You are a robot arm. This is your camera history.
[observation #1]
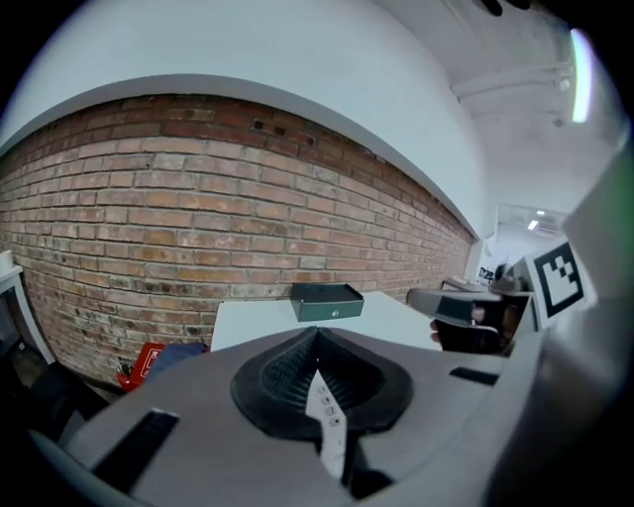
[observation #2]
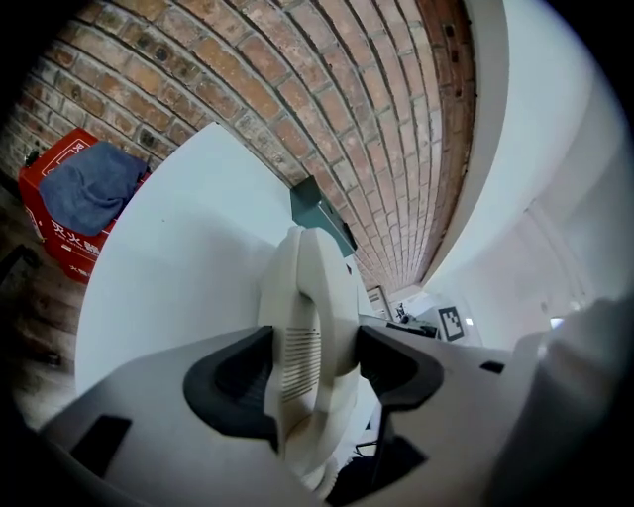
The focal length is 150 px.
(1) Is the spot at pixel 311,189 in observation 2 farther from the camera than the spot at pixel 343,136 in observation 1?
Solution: no
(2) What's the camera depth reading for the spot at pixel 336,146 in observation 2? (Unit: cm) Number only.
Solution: 34.6
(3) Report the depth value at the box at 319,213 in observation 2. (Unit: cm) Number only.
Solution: 33.1
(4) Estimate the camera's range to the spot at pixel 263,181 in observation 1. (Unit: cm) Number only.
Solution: 45.4
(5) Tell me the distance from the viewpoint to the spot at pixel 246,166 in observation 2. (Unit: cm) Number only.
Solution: 26.4
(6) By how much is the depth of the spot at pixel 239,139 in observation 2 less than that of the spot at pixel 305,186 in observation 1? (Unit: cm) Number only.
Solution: 24.7
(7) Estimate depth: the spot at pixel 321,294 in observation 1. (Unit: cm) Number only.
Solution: 52.6
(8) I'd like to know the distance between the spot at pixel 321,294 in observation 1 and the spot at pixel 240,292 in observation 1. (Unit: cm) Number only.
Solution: 29.1
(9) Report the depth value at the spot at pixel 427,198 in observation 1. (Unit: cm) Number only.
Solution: 89.3
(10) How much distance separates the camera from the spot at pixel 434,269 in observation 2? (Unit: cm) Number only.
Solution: 147.2
